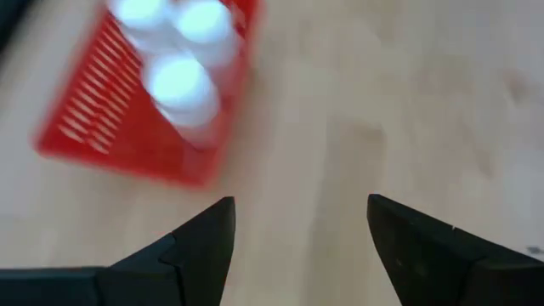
Moving the bottle seen at (178,84) which way, left or right, would make it less off-centre in the picture?
Answer:
Right.
To hold on to the bottle seen at (178,84) for as long as possible while panning, which way should the camera go, right or left?
Answer:
Left.
